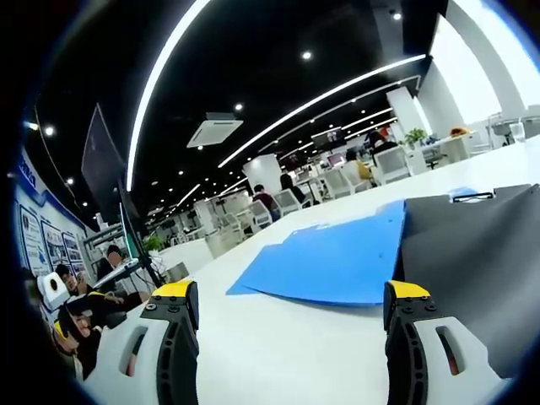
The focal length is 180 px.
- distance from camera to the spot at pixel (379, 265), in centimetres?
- Maybe 20.9 cm.
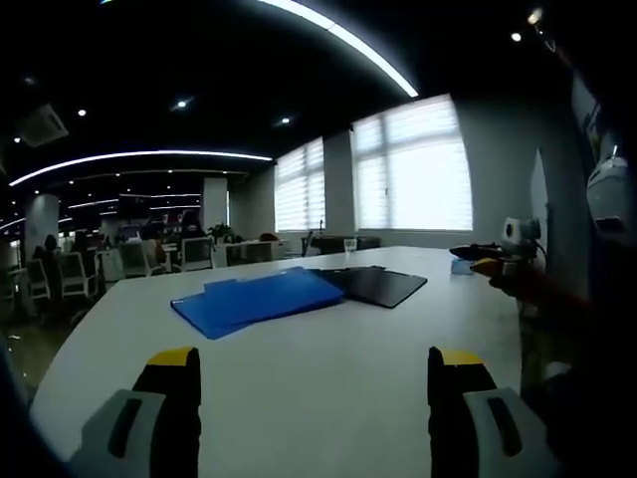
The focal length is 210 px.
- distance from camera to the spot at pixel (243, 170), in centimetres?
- Maybe 632.6 cm.
